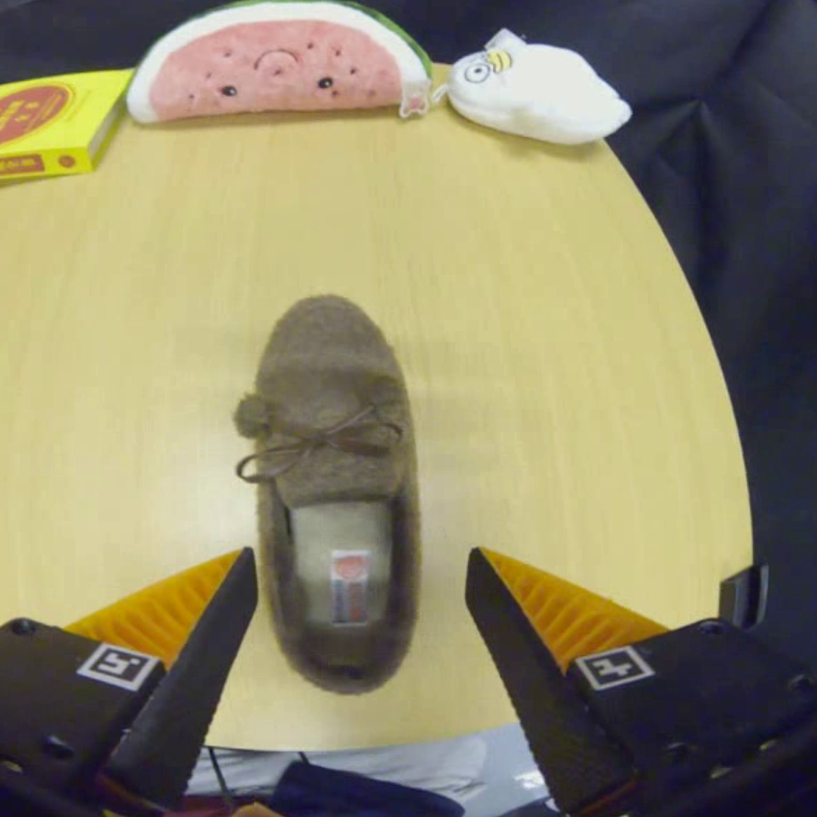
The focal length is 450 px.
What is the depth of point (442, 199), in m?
0.381
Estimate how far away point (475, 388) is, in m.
0.306
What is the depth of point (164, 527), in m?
0.231
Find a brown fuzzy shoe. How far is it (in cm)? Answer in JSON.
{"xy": [334, 486], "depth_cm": 19.9}
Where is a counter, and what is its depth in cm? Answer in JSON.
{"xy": [101, 340], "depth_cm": 27.5}
